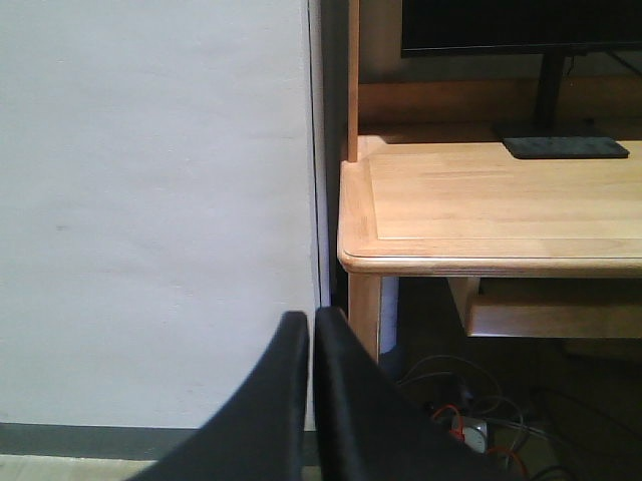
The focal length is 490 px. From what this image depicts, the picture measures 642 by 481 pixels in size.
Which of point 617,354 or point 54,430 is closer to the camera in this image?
point 54,430

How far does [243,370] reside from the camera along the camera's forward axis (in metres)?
1.05

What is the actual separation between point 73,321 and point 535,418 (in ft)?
3.77

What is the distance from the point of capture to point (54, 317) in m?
1.00

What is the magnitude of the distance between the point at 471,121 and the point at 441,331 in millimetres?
766

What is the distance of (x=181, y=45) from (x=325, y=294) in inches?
20.68

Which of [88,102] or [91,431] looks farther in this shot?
[91,431]

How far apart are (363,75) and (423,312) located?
789 mm

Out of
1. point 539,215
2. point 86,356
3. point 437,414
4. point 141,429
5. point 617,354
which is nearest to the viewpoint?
point 539,215

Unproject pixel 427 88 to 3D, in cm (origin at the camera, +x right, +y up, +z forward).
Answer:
(23.3, 25.9, 98.8)

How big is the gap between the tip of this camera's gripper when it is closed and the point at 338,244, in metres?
0.47

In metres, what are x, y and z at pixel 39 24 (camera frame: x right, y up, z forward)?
(-0.404, 0.289, 0.738)

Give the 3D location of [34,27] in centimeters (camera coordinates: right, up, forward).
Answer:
(-41.2, 28.5, 74.0)

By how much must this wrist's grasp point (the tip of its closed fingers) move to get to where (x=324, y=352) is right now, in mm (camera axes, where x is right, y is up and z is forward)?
(2, 5, -26)

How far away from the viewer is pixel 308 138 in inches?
31.91

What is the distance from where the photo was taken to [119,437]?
3.830 feet

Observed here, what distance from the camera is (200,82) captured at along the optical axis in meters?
0.77

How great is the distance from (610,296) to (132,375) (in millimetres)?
919

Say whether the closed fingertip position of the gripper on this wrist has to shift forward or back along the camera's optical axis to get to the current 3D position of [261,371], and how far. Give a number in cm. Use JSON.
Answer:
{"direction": "back", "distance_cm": 3.4}

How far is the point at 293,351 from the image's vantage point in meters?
0.09

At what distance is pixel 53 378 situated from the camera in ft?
3.56

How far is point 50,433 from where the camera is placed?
117.5cm

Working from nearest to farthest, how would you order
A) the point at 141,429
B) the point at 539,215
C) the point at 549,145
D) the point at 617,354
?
the point at 539,215 < the point at 549,145 < the point at 141,429 < the point at 617,354

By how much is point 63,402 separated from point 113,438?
148 mm

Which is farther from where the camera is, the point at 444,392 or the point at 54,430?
the point at 444,392

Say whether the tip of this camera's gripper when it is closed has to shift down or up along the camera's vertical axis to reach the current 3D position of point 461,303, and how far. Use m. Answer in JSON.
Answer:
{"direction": "down", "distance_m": 0.074}

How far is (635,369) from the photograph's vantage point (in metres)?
1.41
